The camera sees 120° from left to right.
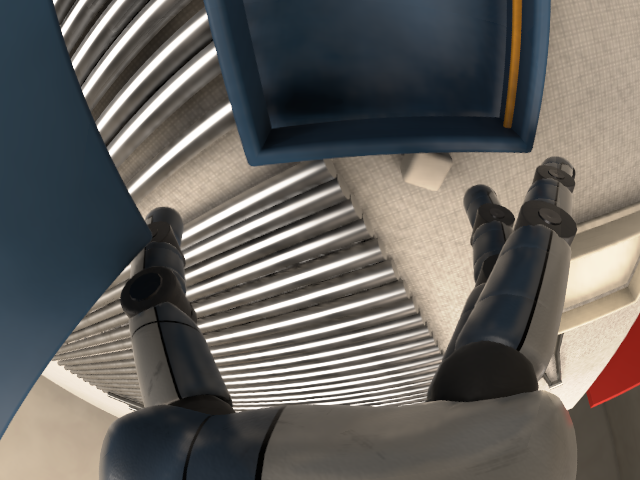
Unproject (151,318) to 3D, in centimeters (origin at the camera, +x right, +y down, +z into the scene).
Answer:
(-4.8, 2.2, 7.7)

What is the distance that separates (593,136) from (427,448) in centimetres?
21.4

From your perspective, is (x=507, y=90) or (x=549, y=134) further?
(x=549, y=134)

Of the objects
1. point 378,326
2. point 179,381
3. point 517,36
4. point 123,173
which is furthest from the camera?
point 378,326

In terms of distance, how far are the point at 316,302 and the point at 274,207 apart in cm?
9.1

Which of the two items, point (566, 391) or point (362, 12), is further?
point (566, 391)

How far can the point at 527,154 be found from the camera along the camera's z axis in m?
0.15

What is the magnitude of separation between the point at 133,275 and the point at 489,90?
178 mm

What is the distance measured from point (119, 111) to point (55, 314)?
119 millimetres

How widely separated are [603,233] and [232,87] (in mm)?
259

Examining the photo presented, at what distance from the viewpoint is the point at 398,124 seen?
0.415 ft

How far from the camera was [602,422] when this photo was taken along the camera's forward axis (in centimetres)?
201.5

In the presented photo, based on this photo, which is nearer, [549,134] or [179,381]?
[179,381]

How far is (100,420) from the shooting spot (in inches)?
52.64

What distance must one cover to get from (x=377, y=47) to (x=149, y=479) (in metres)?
0.16

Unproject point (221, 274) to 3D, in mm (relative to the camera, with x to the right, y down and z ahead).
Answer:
(-77, 27, 231)

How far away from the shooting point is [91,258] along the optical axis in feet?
0.26

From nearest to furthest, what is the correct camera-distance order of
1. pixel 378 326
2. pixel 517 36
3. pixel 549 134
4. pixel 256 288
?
pixel 517 36 < pixel 549 134 < pixel 256 288 < pixel 378 326

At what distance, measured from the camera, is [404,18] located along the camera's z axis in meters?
0.11

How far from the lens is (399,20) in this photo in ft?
0.36

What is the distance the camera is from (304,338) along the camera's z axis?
0.28m

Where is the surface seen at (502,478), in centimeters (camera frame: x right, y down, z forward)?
(2.0, 2.6, 2.2)

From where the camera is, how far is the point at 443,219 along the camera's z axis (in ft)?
0.63
